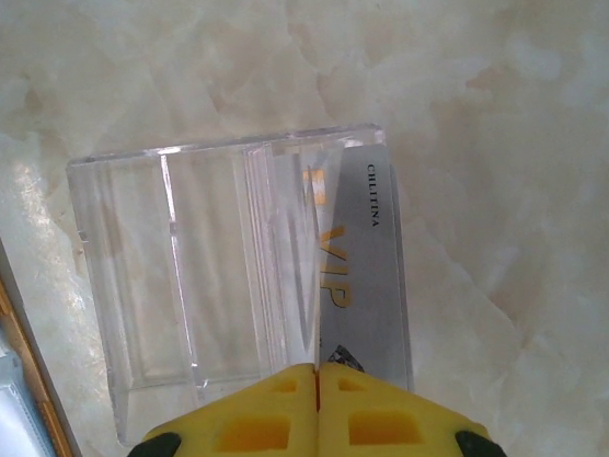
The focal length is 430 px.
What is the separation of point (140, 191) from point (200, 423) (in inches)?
5.42

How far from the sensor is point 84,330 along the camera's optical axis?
0.194 m

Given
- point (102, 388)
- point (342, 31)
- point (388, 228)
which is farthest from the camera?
point (102, 388)

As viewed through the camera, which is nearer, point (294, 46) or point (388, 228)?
point (388, 228)

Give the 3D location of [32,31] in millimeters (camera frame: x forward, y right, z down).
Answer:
(175, -111, -80)

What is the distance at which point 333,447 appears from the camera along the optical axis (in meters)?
0.061

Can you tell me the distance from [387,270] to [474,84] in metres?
0.103

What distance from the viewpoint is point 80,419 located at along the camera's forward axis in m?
0.201

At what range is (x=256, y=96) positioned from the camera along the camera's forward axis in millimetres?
180

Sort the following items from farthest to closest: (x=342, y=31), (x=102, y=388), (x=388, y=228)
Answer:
(x=102, y=388)
(x=342, y=31)
(x=388, y=228)

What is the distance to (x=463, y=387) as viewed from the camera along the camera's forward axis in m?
0.202

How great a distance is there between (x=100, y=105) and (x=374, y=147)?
0.124m

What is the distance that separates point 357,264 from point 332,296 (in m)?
0.014

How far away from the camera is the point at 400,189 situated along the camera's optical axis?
0.187 m

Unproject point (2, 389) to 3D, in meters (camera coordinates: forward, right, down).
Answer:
(0.188, -0.131, 0.070)

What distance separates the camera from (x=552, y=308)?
0.646 ft

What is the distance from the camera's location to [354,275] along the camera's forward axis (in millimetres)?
131

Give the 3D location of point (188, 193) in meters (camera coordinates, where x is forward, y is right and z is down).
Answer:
(0.186, -0.050, -0.015)

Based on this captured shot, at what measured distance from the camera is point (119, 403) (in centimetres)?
20.0

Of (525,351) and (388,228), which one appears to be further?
(525,351)

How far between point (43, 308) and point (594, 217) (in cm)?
25.0

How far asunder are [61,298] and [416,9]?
0.197 meters
